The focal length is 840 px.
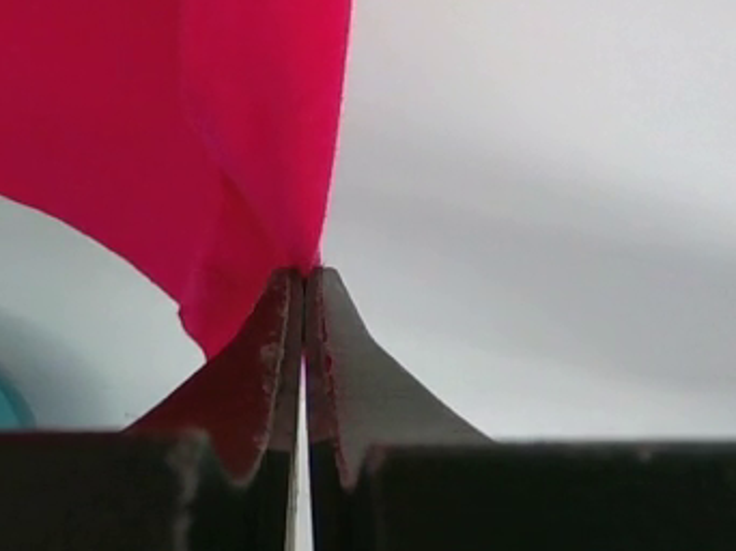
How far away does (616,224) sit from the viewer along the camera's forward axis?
29.9 centimetres

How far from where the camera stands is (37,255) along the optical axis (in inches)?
12.03

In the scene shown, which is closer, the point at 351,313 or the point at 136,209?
the point at 351,313

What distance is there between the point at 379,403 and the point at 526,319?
0.822ft

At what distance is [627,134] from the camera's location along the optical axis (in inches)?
10.66

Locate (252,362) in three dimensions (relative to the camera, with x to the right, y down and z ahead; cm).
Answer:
(-1.4, 1.0, 10.1)

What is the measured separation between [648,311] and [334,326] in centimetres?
24.3

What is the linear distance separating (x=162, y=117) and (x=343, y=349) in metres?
0.16

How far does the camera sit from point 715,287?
0.32m

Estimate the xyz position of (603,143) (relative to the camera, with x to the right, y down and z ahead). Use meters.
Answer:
(0.076, -0.043, 0.273)

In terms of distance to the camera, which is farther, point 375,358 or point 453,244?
point 453,244

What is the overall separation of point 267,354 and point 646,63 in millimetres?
192

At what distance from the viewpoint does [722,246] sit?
306 millimetres

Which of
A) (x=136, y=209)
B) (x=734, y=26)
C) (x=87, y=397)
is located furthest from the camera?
(x=87, y=397)

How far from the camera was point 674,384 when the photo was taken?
0.36 m

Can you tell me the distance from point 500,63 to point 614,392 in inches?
6.76

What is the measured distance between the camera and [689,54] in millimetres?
250

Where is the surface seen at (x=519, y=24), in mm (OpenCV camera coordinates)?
(44, -73, 243)

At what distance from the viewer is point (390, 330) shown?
0.34 m

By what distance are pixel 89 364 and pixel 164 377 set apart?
32mm

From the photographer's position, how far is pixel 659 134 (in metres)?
0.27

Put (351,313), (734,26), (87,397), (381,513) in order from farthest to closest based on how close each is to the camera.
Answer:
1. (87,397)
2. (734,26)
3. (351,313)
4. (381,513)

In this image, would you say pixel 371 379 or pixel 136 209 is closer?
pixel 371 379
